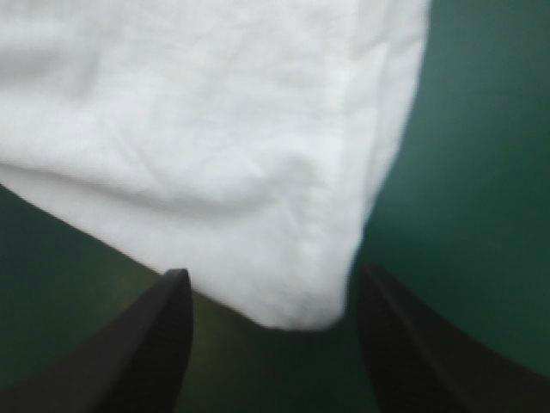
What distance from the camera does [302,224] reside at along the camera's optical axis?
0.136m

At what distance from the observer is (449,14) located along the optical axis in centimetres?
13.3

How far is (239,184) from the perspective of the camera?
136 mm

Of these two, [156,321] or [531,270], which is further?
[531,270]

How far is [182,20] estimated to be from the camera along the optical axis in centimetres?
13.5

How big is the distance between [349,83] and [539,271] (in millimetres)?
85

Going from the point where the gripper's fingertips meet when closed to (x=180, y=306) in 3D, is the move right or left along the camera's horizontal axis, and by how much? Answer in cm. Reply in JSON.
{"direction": "left", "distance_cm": 2.4}

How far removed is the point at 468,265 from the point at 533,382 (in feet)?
0.251

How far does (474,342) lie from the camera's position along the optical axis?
0.258 ft

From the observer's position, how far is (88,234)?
0.140 metres

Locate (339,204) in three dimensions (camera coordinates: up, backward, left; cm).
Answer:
(-0.6, -13.6, -2.2)

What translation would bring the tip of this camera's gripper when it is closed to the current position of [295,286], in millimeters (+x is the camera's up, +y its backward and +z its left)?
(-1, -17, -6)

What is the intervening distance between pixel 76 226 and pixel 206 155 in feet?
0.161

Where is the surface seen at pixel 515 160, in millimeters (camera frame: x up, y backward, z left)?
(8, -133, -76)

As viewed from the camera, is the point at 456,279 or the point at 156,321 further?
the point at 456,279

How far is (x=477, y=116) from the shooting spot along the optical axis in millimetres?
135

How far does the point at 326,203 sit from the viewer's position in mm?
136

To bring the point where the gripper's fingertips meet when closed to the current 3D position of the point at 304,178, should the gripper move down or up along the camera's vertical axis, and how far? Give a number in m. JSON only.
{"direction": "up", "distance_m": 0.034}

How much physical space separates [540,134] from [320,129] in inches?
2.66

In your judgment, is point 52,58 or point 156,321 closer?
point 156,321

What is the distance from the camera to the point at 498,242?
0.448 ft

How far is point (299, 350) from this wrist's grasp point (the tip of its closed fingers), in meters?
0.033

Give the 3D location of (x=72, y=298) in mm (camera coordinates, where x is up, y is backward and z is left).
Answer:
(-38, -143, 66)

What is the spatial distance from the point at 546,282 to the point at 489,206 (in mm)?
30
